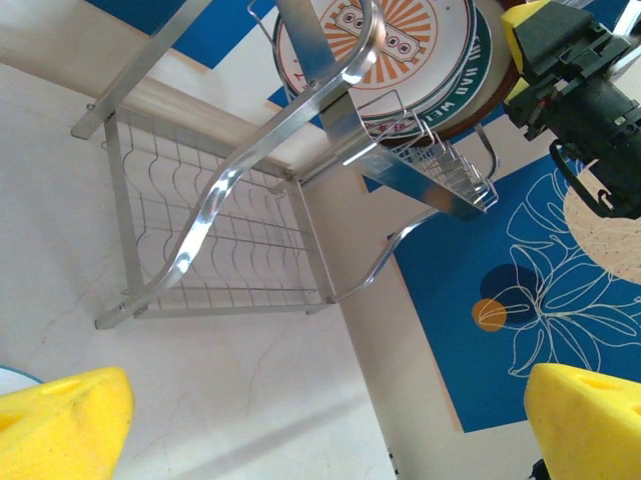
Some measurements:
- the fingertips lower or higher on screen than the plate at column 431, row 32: lower
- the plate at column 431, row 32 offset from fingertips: 9.4 cm to the right, 8.8 cm up, 32.7 cm forward
